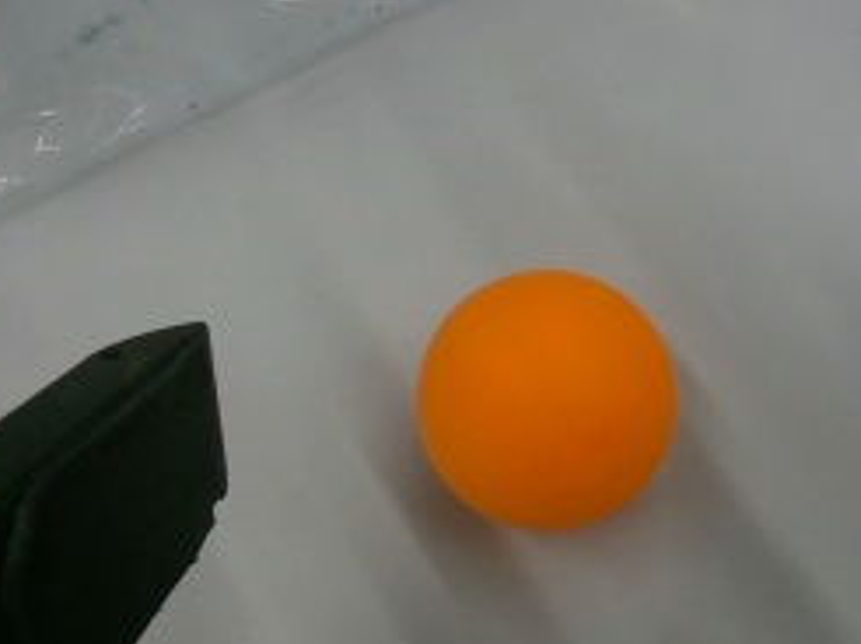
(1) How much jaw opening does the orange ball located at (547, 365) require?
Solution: 3.7cm
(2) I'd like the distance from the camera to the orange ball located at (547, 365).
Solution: 10.3cm
